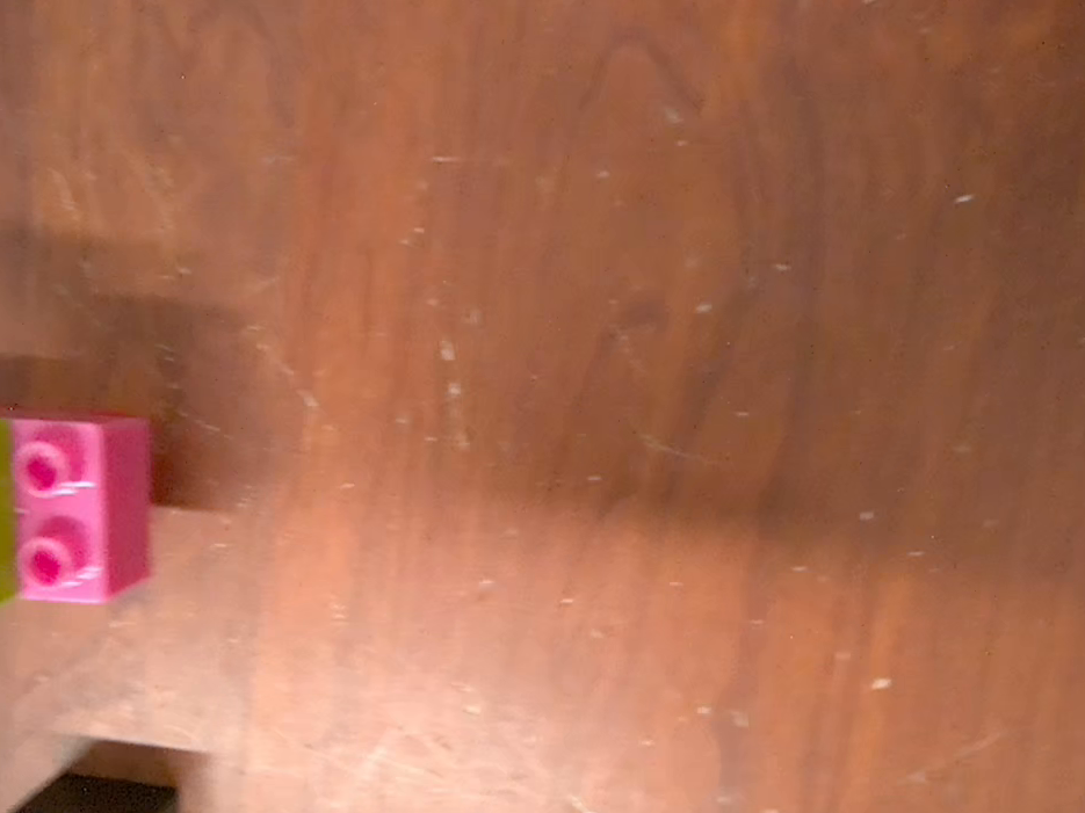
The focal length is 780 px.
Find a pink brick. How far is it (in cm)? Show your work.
Position in the image: (82, 461)
Edge pixels: (80, 419), (80, 602)
Apparent size = 602 − 419 = 183 px
Real size ≈ 3.2 cm
Distance = focal length × real size / apparent size = 780 × 3.2 / 183 = 13.6 cm
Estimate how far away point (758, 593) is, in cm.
17.8
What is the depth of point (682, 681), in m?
0.18
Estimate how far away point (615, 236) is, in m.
0.17
